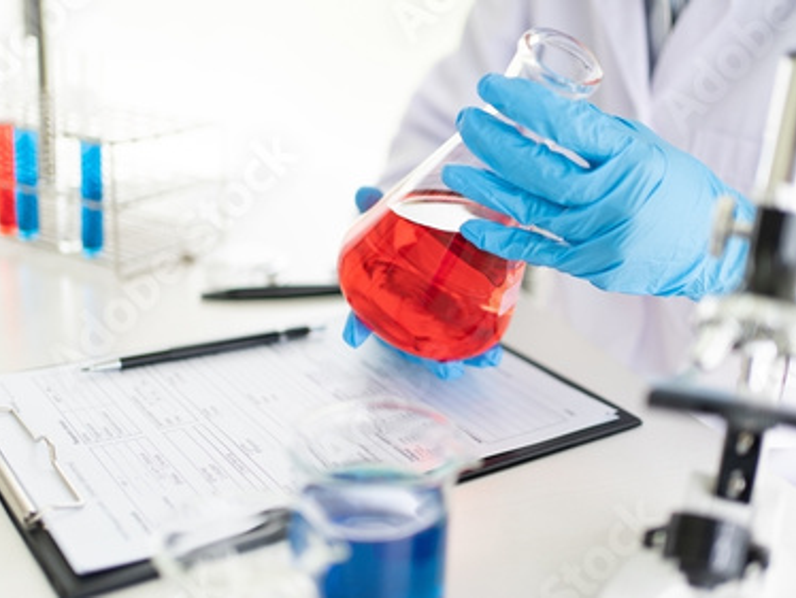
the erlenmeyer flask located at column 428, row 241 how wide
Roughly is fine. about 3in
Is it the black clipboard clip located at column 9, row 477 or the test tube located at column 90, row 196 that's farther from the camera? the test tube
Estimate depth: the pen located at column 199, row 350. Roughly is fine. about 27in
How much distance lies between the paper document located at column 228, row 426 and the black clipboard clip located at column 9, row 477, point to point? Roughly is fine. about 4in
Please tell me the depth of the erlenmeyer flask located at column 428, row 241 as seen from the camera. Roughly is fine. about 24in
